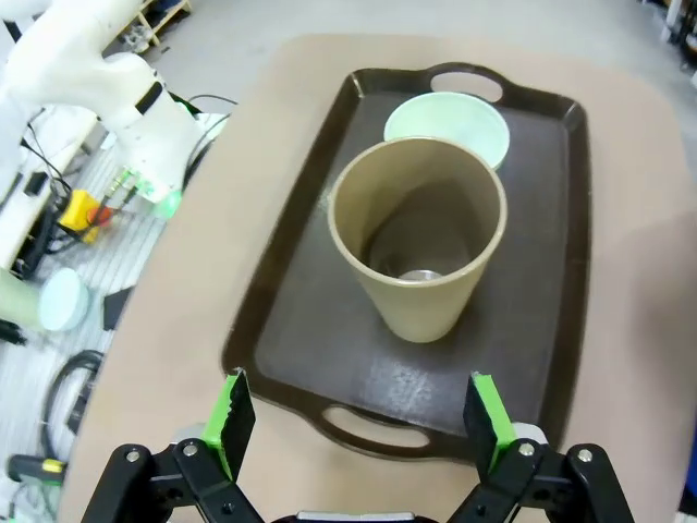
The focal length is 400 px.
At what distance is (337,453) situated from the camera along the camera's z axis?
11.72 inches

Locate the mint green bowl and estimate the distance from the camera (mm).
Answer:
[449, 121], 378 mm

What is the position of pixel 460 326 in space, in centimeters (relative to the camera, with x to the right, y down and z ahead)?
(8.9, 4.7, 32.1)

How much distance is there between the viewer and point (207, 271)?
1.290 feet

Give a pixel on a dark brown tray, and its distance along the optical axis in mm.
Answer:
(295,328), 348 mm

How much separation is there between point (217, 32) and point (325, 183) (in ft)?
8.500

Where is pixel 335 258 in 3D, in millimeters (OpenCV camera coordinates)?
(-17, -11, 369)

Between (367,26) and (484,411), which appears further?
(367,26)

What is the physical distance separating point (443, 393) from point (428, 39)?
0.474 m

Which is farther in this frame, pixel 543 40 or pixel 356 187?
pixel 543 40

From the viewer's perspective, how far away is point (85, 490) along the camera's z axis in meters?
0.308

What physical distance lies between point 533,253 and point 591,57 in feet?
6.628

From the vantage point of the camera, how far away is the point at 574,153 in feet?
1.196

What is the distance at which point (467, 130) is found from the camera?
372 millimetres

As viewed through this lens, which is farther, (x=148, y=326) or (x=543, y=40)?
(x=543, y=40)

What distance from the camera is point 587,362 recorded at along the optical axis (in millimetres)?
290

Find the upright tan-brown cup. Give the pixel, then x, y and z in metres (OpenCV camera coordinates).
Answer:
(419, 245), at (0.051, -0.019, 0.301)

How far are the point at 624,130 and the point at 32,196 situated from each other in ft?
3.553

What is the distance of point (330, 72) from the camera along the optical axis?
49.5 cm

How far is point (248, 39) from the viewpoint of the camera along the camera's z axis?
2.119 metres
